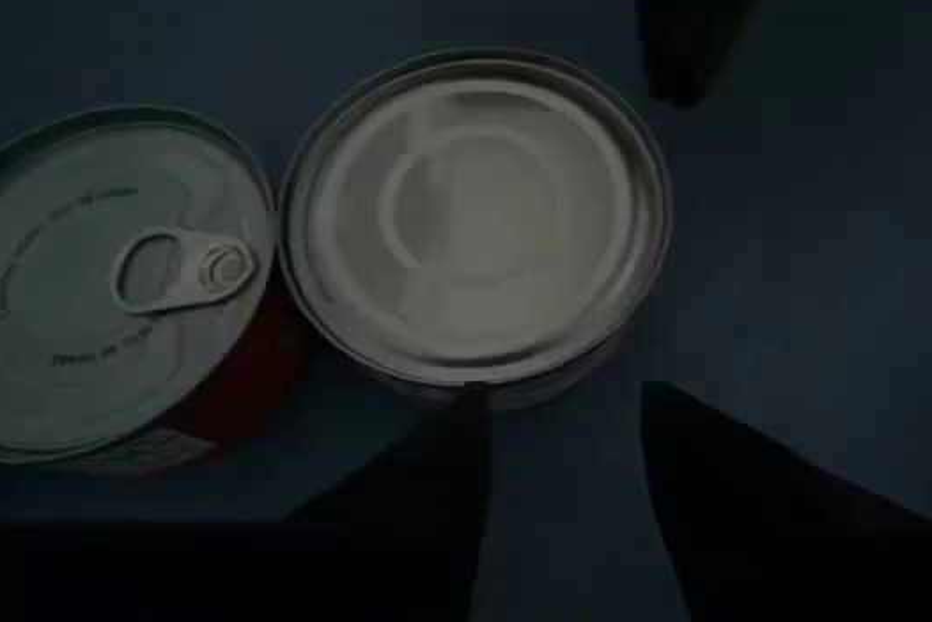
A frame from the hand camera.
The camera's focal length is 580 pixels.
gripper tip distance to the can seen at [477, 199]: 0.05 m
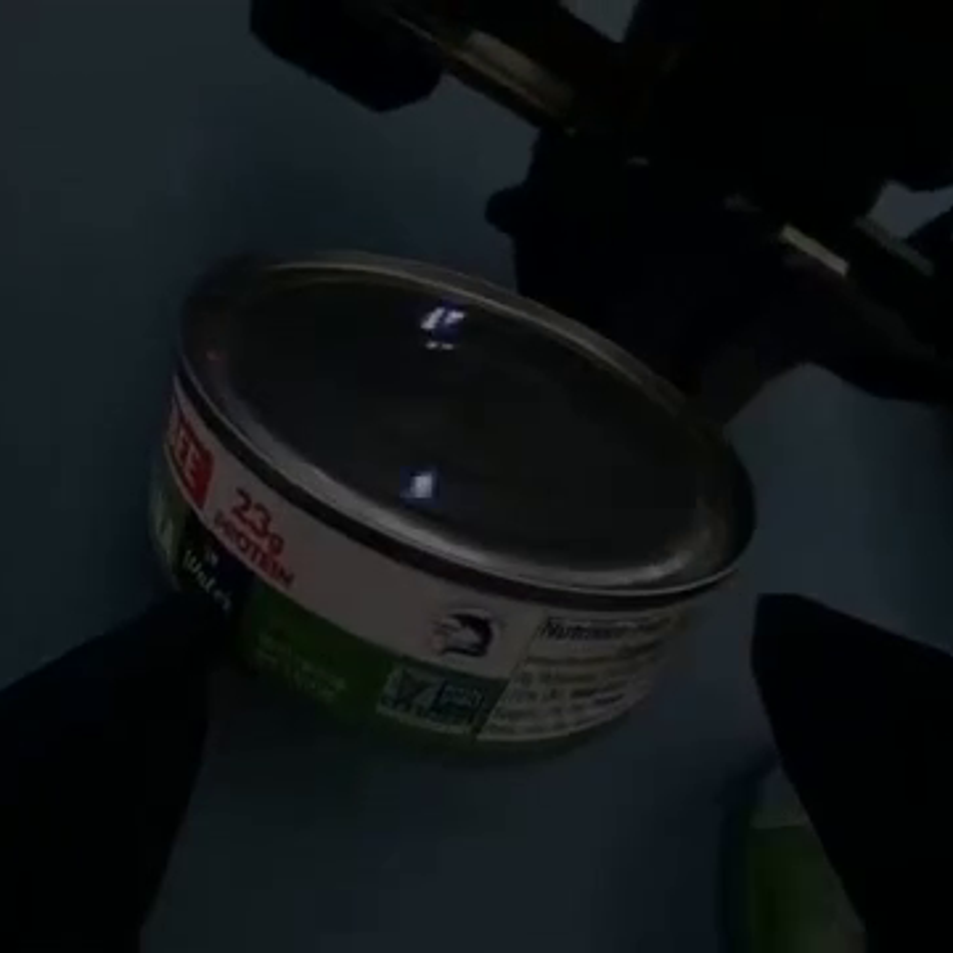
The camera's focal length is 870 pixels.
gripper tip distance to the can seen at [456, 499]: 0.02 m
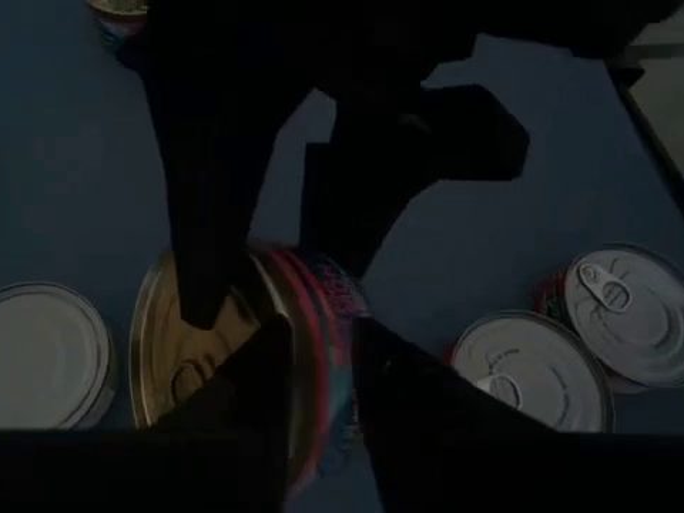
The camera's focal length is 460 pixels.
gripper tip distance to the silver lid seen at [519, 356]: 0.18 m
